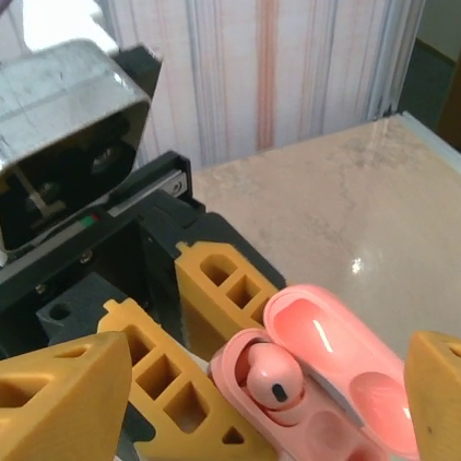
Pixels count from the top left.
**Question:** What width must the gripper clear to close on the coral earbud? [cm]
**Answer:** Around 1.5 centimeters across.

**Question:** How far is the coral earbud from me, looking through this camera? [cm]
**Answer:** Roughly 11.2 centimeters from the viewpoint.

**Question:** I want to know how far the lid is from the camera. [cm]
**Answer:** Depth: 12.0 centimeters.

